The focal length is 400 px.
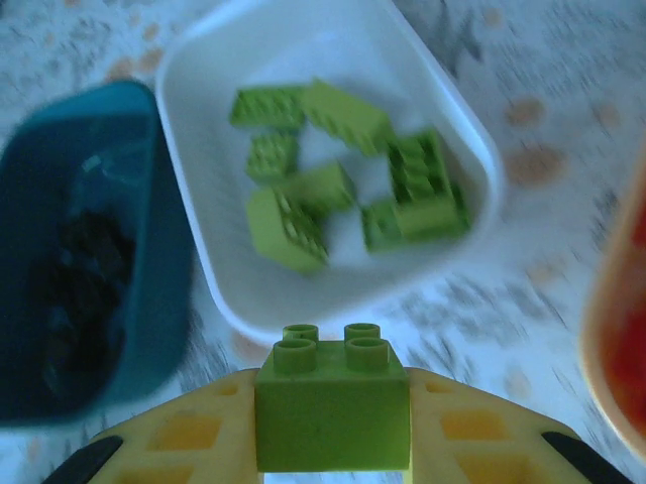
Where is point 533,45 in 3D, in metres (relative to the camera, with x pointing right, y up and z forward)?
(0.139, 0.131, 0.261)

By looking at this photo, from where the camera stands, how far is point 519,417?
67 mm

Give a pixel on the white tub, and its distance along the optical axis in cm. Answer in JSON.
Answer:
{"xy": [187, 151], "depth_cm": 26.4}

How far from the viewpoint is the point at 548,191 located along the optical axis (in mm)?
232

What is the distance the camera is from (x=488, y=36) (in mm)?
274

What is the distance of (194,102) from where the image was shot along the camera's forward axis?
11.77 inches

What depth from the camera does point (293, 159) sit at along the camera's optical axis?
0.942 feet

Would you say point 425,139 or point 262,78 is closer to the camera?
point 425,139

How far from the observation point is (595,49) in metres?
0.246

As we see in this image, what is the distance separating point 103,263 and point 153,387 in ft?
0.329

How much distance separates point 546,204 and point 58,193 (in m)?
0.396

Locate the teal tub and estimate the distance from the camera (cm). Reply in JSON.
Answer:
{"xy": [152, 253], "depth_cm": 24.9}

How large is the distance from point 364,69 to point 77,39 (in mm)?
372

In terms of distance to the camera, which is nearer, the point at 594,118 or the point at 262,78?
the point at 594,118

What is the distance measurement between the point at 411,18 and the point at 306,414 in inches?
12.29

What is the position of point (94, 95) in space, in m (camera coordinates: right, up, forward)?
(-0.183, 0.116, 0.308)

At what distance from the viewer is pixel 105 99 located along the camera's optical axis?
1.015 ft

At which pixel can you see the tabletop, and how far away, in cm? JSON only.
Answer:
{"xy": [474, 334], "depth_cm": 22.3}

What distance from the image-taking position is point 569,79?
246 mm

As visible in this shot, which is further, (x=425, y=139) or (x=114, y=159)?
(x=114, y=159)
